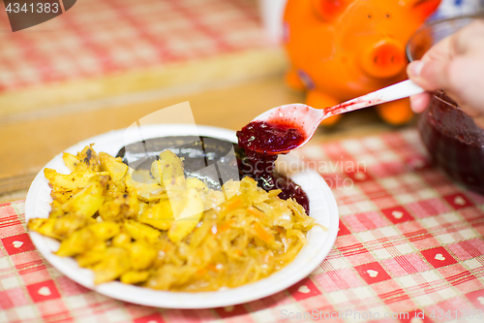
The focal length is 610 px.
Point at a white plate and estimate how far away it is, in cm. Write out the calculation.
Location: (188, 299)
Edges: (25, 211), (330, 246)
Apparent size = sqrt((330 - 25)^2 + (246 - 211)^2) = 307 px
Real size: about 20.4 cm
Depth = focal length * real size / apparent size = 610 * 20.4 / 307 = 40.5 cm
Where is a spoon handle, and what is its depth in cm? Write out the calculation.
Location: (377, 98)
Edges: (324, 113), (419, 86)
Apparent size = sqrt((419 - 324)^2 + (113 - 86)^2) = 99 px
Real size: about 7.4 cm
Depth = focal length * real size / apparent size = 610 * 7.4 / 99 = 45.6 cm
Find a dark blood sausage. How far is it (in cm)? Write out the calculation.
Location: (207, 161)
Edges: (122, 147), (306, 196)
Apparent size = sqrt((306 - 122)^2 + (196 - 147)^2) = 190 px
Real size: about 14.7 cm
Depth = focal length * real size / apparent size = 610 * 14.7 / 190 = 47.2 cm
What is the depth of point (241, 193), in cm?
43.2
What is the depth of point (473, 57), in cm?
39.3
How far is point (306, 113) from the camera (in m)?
0.479
